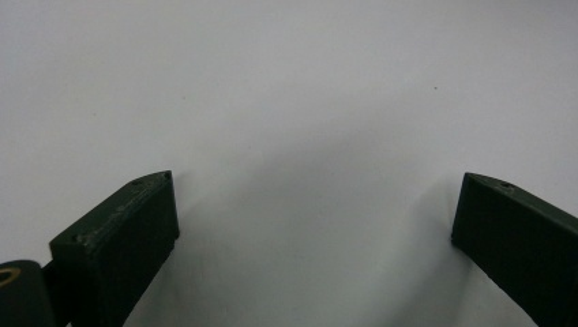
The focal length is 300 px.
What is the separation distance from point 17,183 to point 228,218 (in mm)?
81

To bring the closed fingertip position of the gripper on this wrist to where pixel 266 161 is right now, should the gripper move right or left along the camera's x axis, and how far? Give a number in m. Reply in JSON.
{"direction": "left", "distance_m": 0.018}

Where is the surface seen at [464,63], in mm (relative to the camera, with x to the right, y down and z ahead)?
(80, -46, 135)

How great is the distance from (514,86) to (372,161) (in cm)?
7.7

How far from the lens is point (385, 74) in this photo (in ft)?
0.433

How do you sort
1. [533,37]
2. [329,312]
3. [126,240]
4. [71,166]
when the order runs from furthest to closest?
[533,37] → [71,166] → [329,312] → [126,240]

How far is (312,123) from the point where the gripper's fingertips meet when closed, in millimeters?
25

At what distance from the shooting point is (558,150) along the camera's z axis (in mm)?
115

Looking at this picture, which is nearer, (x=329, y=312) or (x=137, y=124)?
(x=329, y=312)

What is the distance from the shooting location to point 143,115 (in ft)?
0.402

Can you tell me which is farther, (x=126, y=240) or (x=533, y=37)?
(x=533, y=37)

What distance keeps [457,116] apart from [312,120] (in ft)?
0.197

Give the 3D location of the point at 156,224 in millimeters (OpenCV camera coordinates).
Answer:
(-33, 15, 74)

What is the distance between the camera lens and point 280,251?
0.323 feet

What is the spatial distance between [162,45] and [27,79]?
6.0cm

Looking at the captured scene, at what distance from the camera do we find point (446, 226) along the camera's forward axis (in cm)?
10.2

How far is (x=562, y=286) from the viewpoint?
0.060 m

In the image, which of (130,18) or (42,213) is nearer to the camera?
(42,213)

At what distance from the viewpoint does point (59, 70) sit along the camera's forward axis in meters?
0.133

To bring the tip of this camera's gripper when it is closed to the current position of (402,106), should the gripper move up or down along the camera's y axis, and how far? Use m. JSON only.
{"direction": "up", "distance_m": 0.031}

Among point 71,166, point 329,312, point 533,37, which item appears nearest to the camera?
point 329,312

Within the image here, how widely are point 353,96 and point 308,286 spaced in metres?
0.079

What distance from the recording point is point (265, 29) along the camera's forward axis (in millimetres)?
145

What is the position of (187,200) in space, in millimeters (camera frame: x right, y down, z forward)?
(-37, 13, 106)

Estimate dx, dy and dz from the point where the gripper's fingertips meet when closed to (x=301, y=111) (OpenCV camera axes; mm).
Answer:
(-4, -29, 10)

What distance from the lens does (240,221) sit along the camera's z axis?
0.103 metres

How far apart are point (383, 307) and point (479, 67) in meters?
0.114
